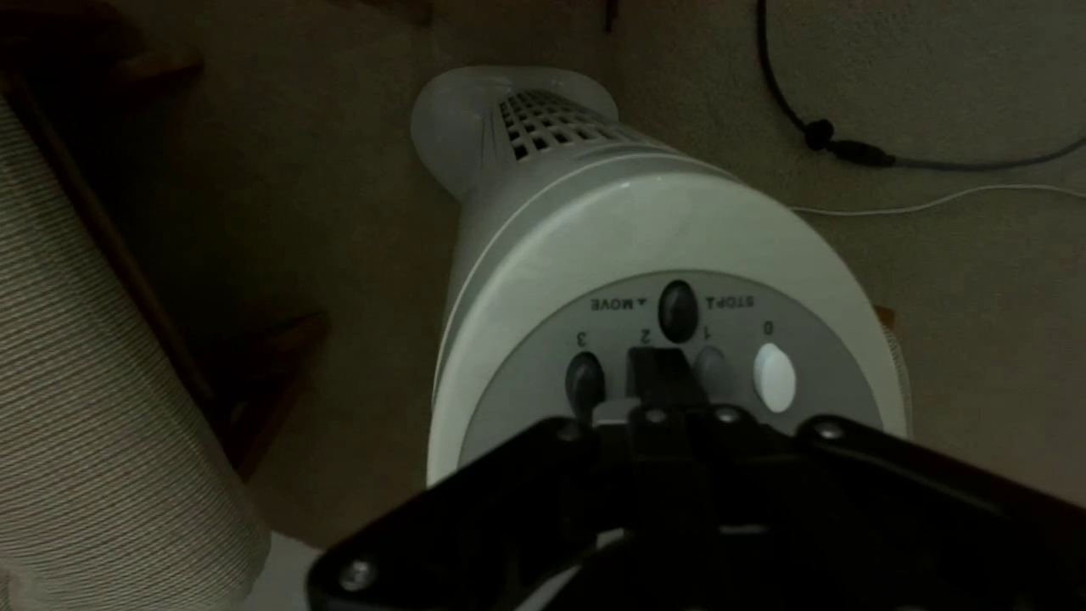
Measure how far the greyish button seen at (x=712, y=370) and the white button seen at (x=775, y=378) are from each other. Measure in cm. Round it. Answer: Taking depth into account, the greyish button seen at (x=712, y=370) and the white button seen at (x=775, y=378) are 2 centimeters apart.
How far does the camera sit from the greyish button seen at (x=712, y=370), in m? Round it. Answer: The distance between the lens and the greyish button seen at (x=712, y=370) is 0.17 meters.
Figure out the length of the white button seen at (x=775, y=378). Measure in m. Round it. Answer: The physical length of the white button seen at (x=775, y=378) comes to roughly 0.02 meters.
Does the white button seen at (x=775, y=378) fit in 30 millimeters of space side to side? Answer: Yes.
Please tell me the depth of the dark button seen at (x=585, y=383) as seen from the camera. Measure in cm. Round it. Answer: The camera is separated from the dark button seen at (x=585, y=383) by 17 centimeters.
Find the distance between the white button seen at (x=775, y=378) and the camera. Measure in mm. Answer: The white button seen at (x=775, y=378) has a depth from the camera of 172 millimeters.
